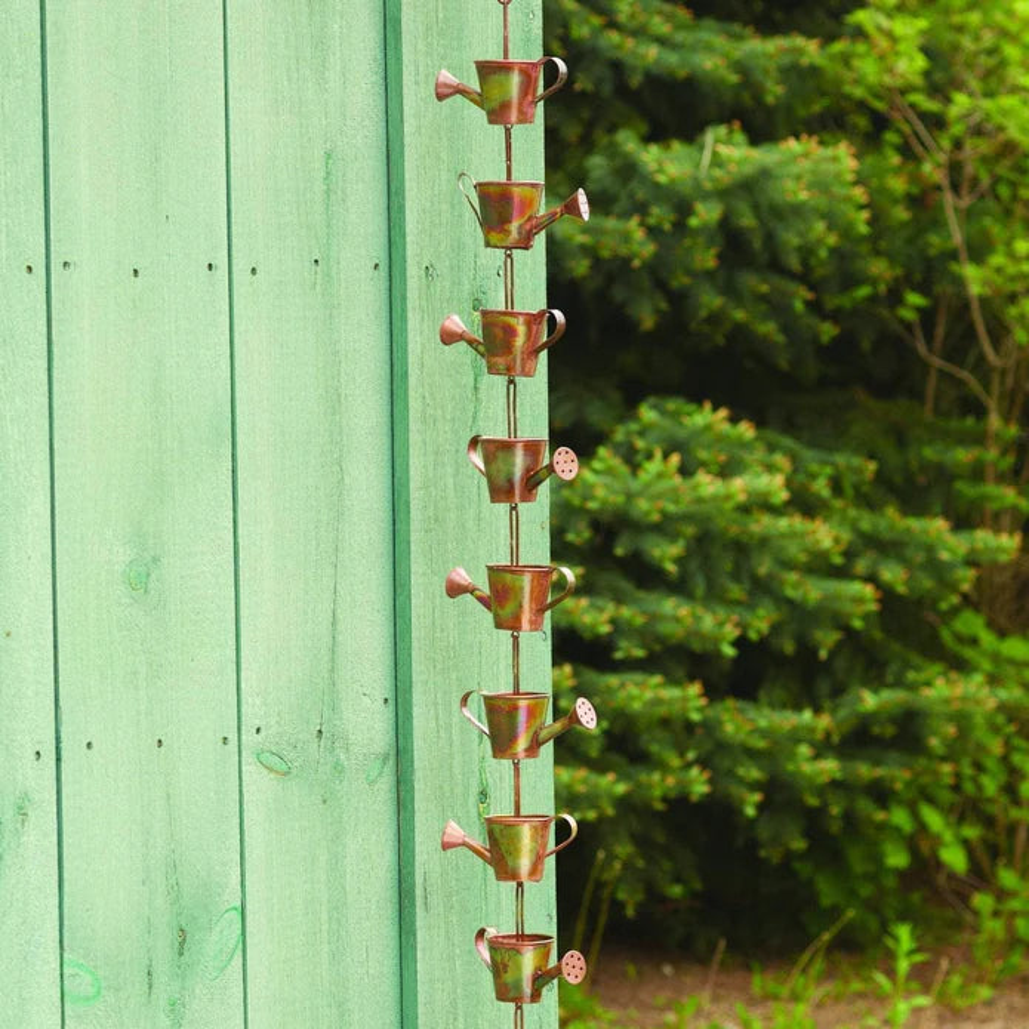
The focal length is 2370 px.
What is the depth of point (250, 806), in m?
2.31
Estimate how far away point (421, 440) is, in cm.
239.7
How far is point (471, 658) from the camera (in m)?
2.43
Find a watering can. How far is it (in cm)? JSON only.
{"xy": [513, 844], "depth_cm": 223.6}
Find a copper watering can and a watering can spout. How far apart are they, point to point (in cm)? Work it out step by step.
Copper watering can: pixel (504, 89), depth ~ 227.0 cm
Watering can spout: pixel (570, 720), depth ~ 221.3 cm
Difference across the image ~ 60.1 cm
Depth difference = 227.0 - 221.3 = 5.7 cm
Total distance = sqrt(difference across the image**2 + depth difference**2) = sqrt(60.1**2 + 5.7**2) = 60.4 cm
